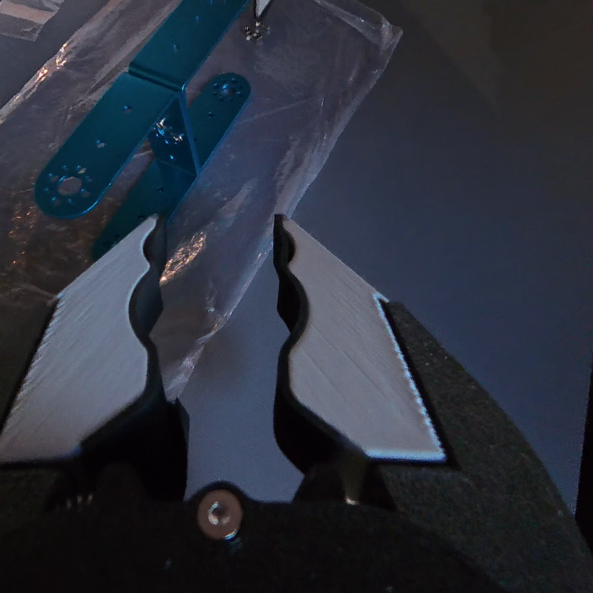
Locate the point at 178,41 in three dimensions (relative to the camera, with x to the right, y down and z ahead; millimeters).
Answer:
(-46, -101, 141)

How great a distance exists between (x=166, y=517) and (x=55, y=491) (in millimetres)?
18

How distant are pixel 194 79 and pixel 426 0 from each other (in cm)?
14.5

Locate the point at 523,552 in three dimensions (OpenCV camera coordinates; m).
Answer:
(0.028, 0.032, 0.062)

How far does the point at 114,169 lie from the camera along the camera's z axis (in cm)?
12.3

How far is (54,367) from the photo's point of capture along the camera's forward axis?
71 millimetres

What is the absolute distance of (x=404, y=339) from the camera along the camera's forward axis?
0.091 meters

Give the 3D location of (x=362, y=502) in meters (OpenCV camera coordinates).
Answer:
(0.010, 0.034, 0.074)

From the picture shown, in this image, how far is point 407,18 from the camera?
228 mm

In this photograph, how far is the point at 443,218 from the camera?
193mm

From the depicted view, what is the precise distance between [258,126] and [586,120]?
0.160 metres

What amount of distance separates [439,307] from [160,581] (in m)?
0.155

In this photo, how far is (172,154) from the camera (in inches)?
6.93

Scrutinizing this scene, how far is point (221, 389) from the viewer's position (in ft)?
0.528

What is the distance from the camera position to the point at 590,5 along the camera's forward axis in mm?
241

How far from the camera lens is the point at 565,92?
0.723 feet
